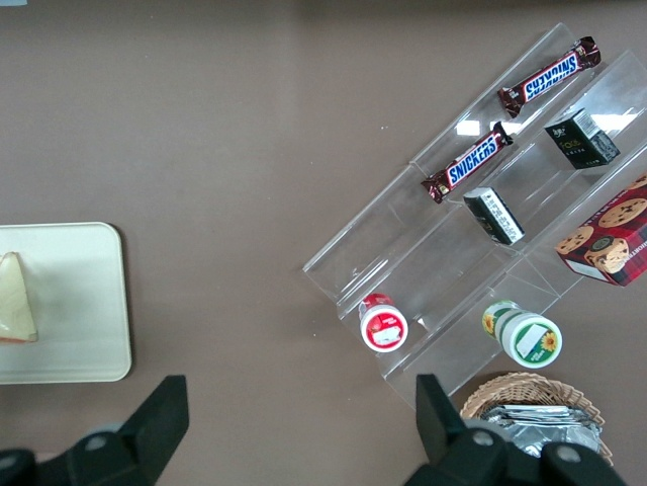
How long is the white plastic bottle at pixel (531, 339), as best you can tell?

approximately 8.1 cm

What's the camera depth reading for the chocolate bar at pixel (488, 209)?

approximately 45.3 cm

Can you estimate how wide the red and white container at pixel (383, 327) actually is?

approximately 5.0 cm

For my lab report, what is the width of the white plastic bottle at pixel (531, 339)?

approximately 4.6 cm

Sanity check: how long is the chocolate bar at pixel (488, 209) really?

approximately 7.7 cm

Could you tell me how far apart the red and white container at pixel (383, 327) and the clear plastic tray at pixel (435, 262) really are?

approximately 22.2 cm

